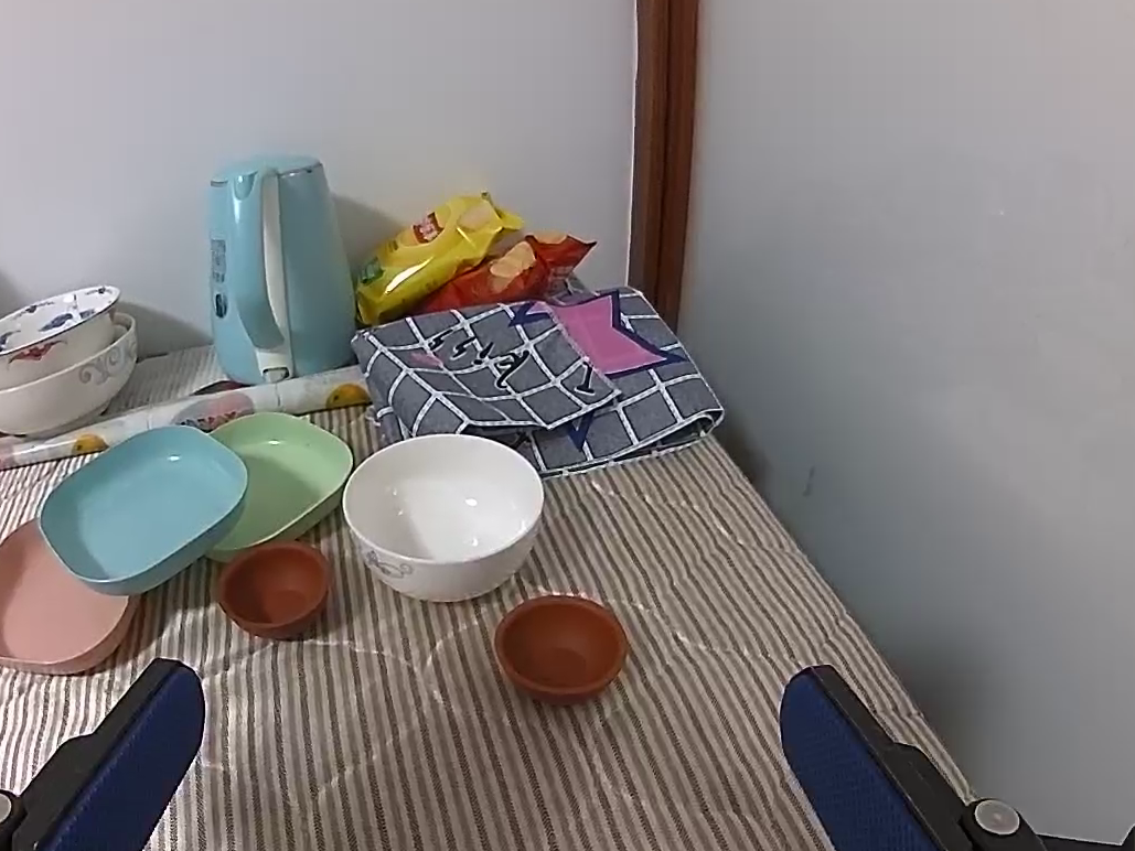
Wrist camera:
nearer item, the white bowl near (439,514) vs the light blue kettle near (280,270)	The white bowl.
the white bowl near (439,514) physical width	11.8 centimeters.
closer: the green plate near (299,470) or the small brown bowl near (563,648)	The small brown bowl.
